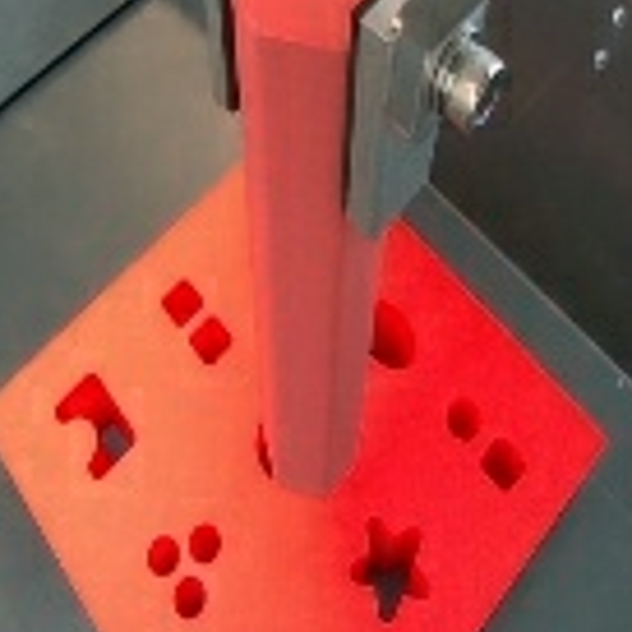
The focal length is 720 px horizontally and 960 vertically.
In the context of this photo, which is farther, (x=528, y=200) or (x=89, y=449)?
(x=528, y=200)

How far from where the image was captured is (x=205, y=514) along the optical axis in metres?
0.35

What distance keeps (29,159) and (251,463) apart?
0.839 feet

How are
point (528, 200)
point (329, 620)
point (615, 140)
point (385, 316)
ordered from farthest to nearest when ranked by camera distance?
point (528, 200) > point (385, 316) > point (615, 140) > point (329, 620)

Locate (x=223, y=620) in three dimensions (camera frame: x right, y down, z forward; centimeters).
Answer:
(-4.2, 10.4, 33.0)

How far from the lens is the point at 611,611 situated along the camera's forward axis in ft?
1.26

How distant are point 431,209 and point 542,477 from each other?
168 millimetres

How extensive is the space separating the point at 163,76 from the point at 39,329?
0.571ft

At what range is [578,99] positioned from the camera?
1.188 feet

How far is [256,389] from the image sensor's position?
375mm

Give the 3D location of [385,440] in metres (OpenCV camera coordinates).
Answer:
(0.034, 0.047, 0.366)

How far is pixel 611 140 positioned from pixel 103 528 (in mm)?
287

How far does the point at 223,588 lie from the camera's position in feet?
1.10

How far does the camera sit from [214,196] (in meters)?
0.42

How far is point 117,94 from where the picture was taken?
517 mm

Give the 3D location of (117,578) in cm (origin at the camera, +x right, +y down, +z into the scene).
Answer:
(-9.3, 9.2, 33.6)

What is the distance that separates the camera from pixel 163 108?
20.20 inches

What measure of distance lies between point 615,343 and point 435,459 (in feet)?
0.47

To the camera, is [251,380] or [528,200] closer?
[251,380]

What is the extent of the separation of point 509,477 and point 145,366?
0.636ft

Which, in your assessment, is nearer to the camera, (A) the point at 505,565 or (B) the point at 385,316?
(A) the point at 505,565

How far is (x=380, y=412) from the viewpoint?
371mm

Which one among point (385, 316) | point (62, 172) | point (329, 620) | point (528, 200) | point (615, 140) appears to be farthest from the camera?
point (62, 172)
